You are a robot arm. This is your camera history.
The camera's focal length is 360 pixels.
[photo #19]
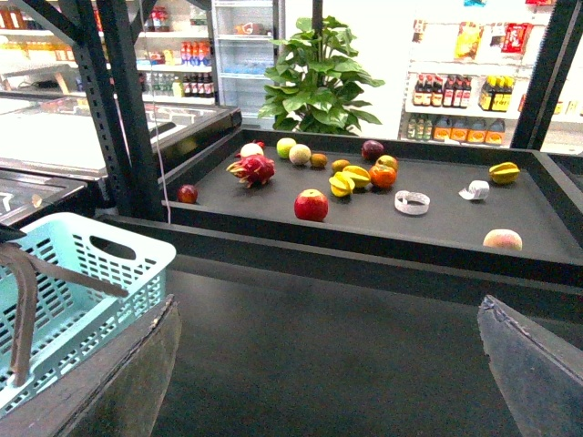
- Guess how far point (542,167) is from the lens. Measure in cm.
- 118.9 cm
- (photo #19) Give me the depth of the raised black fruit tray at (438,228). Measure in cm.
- 97.2 cm
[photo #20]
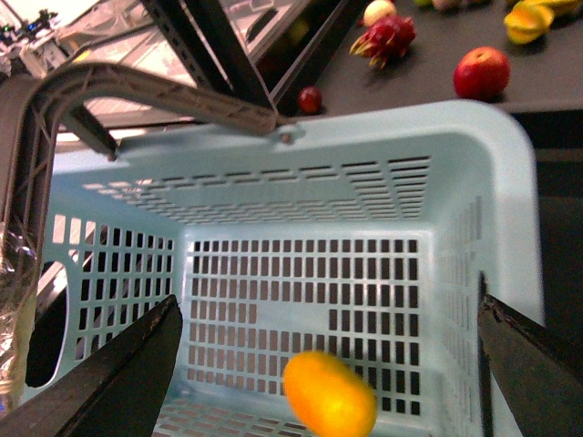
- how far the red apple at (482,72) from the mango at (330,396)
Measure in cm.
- 61.0 cm
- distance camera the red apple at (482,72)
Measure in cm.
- 64.1 cm
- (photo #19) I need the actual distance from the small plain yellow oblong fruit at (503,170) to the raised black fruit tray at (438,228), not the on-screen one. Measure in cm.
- 42.3 cm
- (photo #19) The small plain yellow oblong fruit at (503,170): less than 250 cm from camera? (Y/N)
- Y
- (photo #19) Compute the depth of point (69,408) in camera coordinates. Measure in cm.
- 6.1 cm
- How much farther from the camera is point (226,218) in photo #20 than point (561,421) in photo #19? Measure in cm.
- 33.9 cm
